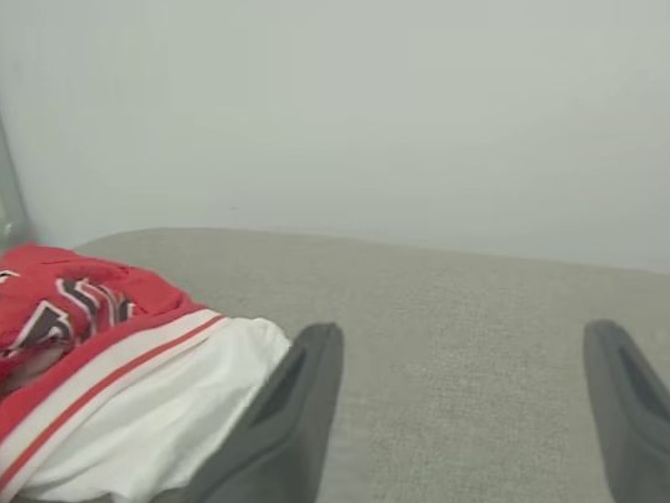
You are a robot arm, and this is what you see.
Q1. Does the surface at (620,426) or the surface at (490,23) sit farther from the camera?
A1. the surface at (490,23)

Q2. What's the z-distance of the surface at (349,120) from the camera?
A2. about 68.6 cm

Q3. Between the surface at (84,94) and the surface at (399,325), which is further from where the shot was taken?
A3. the surface at (84,94)

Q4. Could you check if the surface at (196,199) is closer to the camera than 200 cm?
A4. yep

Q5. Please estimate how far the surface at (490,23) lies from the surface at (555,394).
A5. about 42.4 cm

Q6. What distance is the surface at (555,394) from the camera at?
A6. about 30.2 cm

